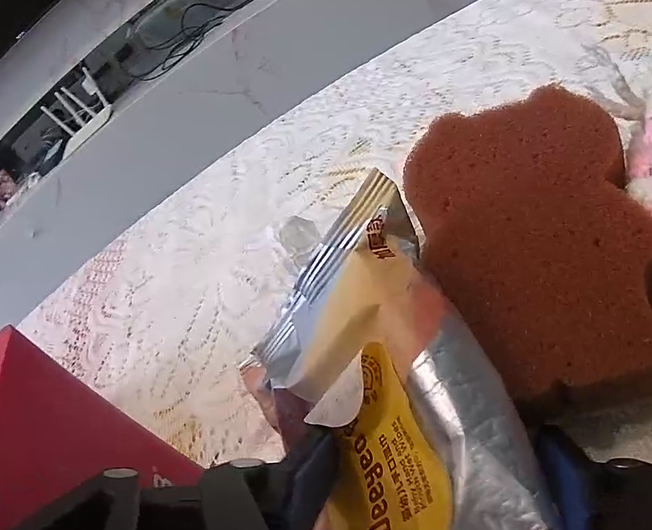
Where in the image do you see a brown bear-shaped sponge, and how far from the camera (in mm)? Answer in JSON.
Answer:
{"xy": [535, 256], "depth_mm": 155}

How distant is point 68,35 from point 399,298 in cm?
190.5

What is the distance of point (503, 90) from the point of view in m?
0.31

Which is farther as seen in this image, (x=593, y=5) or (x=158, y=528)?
(x=593, y=5)

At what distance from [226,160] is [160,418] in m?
0.24

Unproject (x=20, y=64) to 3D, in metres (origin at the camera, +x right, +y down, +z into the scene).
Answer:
(-1.045, -0.665, 1.666)

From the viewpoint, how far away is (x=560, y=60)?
299mm

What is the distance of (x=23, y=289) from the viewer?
1867mm

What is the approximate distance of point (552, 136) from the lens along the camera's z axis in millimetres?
178

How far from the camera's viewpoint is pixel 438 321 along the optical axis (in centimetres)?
12.5

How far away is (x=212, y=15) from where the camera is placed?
1717mm

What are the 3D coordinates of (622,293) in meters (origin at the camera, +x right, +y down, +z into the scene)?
(0.077, 0.007, 0.138)

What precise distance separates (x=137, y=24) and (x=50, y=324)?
4.955ft

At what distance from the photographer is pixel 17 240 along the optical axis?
176.5cm

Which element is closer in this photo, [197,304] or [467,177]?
[467,177]

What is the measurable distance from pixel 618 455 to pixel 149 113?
166.9 cm

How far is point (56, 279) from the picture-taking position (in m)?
1.87

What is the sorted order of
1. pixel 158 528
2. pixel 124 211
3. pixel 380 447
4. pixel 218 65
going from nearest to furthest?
pixel 158 528 < pixel 380 447 < pixel 218 65 < pixel 124 211
